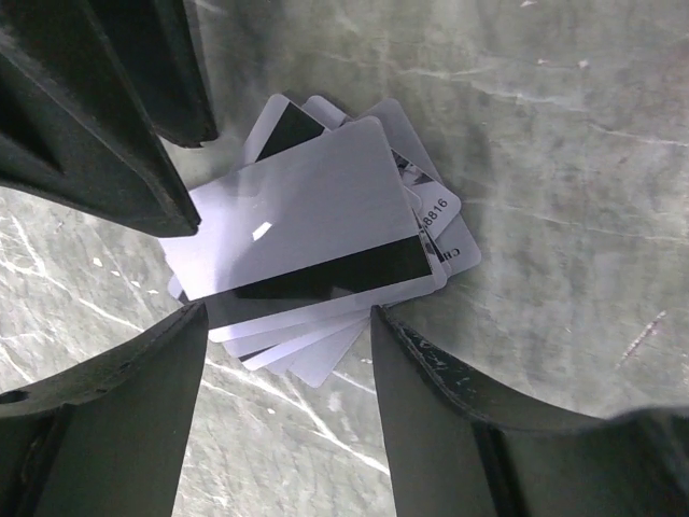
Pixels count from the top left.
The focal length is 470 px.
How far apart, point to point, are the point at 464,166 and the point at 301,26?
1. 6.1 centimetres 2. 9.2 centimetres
1. 6.1 centimetres
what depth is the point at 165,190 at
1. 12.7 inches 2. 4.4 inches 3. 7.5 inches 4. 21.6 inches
2. 4.4 inches
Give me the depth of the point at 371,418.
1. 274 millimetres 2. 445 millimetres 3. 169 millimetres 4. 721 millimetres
3. 169 millimetres
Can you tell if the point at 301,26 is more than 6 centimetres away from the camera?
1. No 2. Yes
2. Yes
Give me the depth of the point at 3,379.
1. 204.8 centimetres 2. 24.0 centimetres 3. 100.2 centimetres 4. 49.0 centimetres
2. 24.0 centimetres
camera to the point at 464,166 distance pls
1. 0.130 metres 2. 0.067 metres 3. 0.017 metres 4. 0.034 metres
1. 0.130 metres
